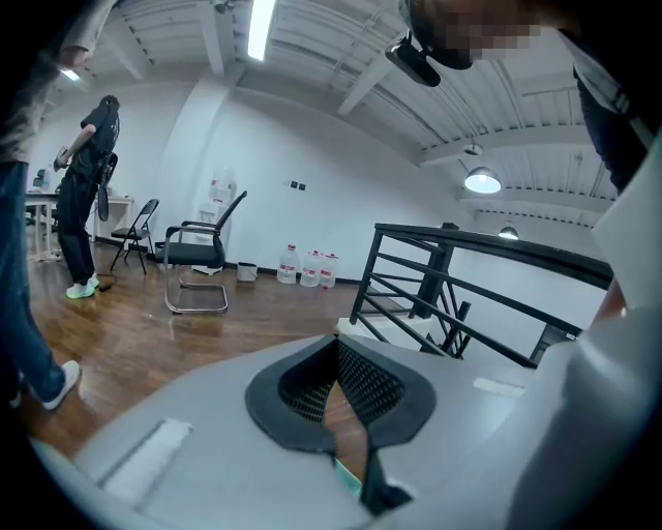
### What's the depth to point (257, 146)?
Close to 63.0 in.

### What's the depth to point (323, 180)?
Close to 79.8 in.

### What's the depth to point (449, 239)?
Close to 24.1 in.

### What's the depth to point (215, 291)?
Close to 49.9 in.

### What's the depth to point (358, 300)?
Close to 47.3 in.

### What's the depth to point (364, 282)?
Close to 46.2 in.

